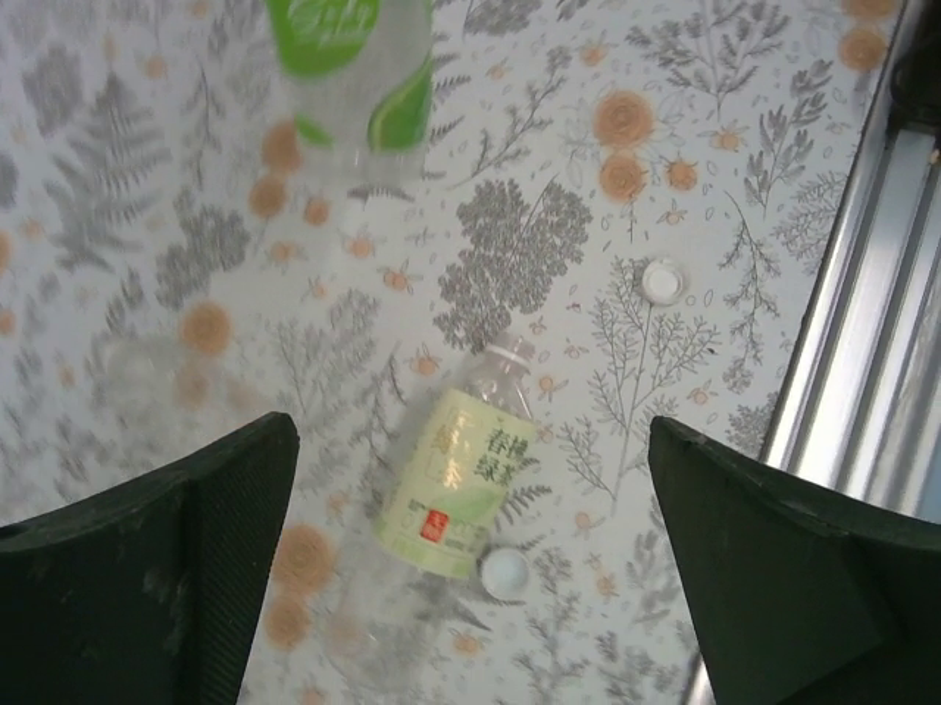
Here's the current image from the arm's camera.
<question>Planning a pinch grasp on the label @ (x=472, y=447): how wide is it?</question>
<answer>About 6 centimeters</answer>
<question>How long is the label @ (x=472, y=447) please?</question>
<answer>About 10 centimeters</answer>
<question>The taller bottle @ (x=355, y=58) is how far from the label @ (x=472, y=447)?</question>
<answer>About 20 centimeters</answer>
